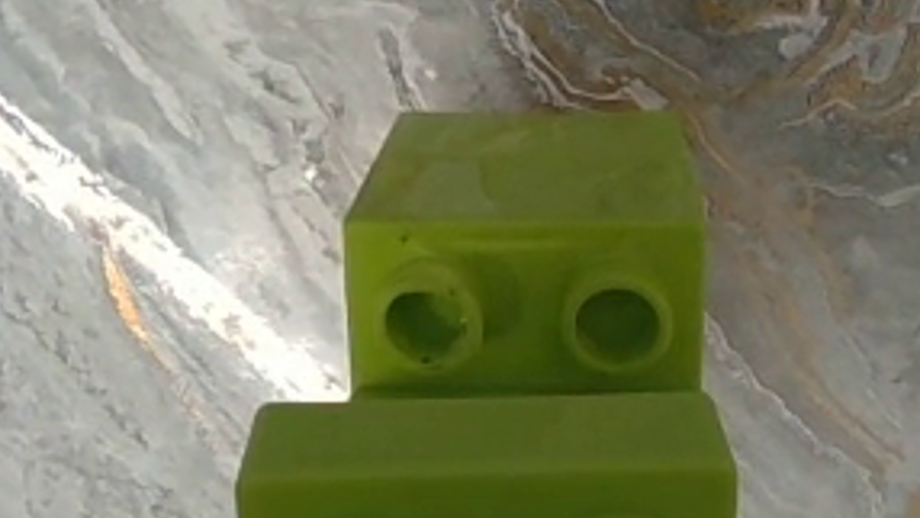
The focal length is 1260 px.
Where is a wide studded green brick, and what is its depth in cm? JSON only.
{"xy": [519, 246], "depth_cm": 9.3}
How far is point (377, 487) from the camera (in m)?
0.078
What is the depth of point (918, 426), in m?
0.195
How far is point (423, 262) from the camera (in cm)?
9.3
